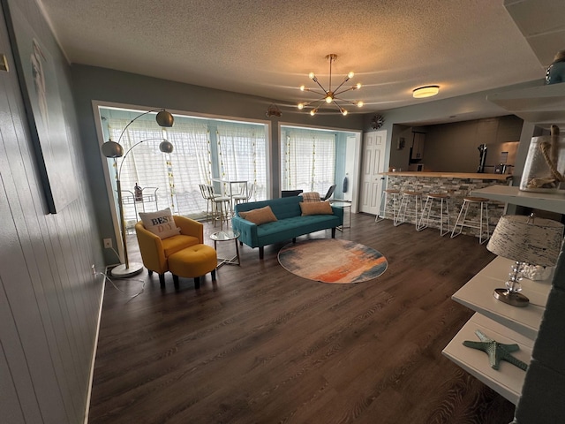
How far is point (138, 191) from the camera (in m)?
4.771
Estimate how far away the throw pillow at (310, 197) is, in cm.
475.4
